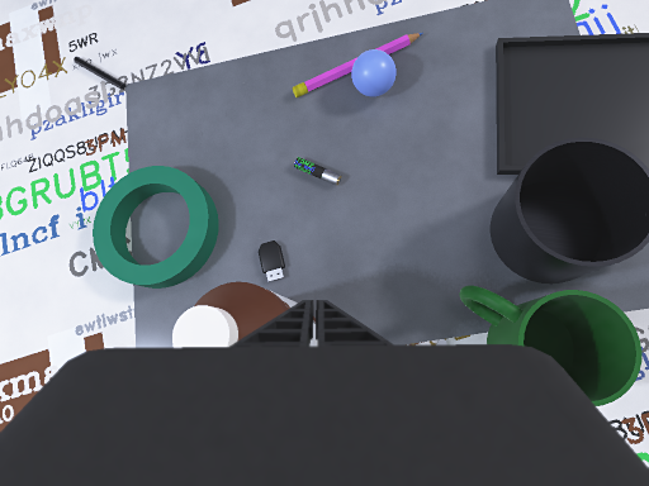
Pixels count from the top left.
Distance from the battery at pixel x=317, y=171 to the plug at pixel x=271, y=261?
1) 0.319 metres 2) 0.090 metres 3) 0.137 metres 4) 0.209 metres
2

Please tell me the depth of the surface at x=482, y=94 as seen from the camera.
1) 2.298 metres 2) 0.720 metres 3) 0.403 metres 4) 1.287 metres
3

Estimate the camera's range to the plug at pixel x=271, y=261.
1) 0.229 metres 2) 0.078 metres 3) 0.391 metres 4) 0.134 metres
3

